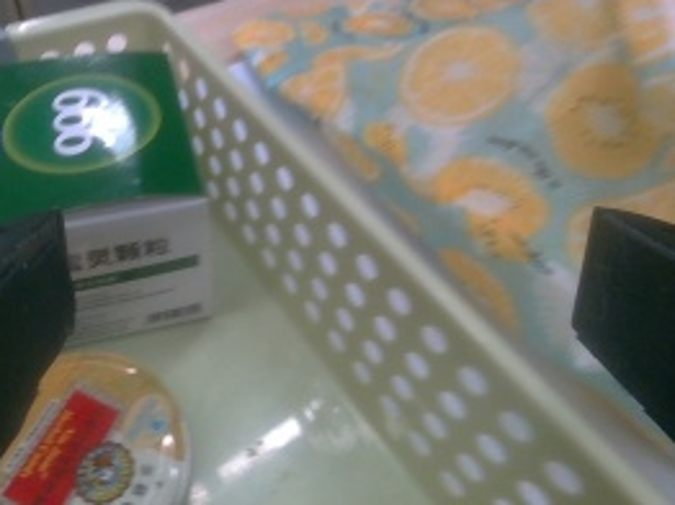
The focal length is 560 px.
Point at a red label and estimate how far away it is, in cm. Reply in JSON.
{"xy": [78, 431], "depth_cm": 17.8}
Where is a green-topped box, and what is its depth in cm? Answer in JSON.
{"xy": [78, 148], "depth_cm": 18.6}
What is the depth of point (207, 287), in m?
0.216
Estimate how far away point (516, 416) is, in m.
0.146
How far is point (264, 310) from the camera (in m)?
0.239
